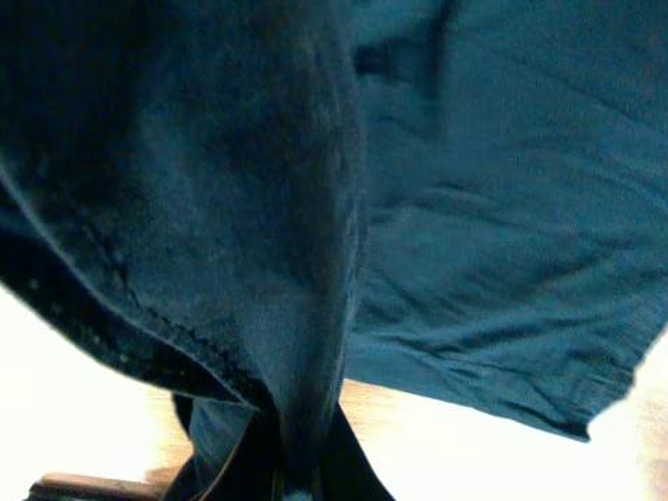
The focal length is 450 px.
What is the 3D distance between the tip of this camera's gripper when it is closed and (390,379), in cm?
24.6

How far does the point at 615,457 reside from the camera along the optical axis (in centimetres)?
37.8

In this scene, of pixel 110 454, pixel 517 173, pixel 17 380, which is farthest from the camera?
pixel 110 454

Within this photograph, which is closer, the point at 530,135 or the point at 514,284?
the point at 530,135

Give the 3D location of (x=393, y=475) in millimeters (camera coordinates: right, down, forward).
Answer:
(50, 191, 387)

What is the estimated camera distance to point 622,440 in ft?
1.209

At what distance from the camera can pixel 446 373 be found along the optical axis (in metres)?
0.323

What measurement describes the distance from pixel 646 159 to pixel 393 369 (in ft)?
0.652

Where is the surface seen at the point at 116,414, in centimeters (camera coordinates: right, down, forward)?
(-17.7, 13.3, 35.3)

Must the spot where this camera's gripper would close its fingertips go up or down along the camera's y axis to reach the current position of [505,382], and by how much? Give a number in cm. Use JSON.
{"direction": "down", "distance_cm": 6.0}

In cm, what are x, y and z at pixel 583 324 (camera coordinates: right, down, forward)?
(16.3, 4.9, 30.5)

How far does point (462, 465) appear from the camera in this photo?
381mm

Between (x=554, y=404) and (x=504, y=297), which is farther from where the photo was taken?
(x=554, y=404)

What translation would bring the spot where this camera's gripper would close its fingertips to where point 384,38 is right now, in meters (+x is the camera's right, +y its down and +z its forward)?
(0.034, -0.146, 0.145)

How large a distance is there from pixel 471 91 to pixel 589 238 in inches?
4.55

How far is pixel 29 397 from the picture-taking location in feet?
1.129

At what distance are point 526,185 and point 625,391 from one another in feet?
0.621

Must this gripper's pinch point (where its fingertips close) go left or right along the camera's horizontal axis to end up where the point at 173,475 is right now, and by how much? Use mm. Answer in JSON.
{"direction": "left", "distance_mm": 135}

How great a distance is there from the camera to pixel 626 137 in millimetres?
256

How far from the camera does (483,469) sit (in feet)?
1.260

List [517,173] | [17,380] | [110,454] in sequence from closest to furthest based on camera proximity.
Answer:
[517,173]
[17,380]
[110,454]

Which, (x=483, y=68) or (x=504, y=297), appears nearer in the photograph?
(x=483, y=68)

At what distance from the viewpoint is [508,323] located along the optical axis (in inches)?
11.78

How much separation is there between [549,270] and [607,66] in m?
0.117

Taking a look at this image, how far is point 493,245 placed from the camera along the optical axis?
0.279 metres

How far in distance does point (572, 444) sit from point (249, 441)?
15.16 inches

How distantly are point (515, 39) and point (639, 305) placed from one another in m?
0.187
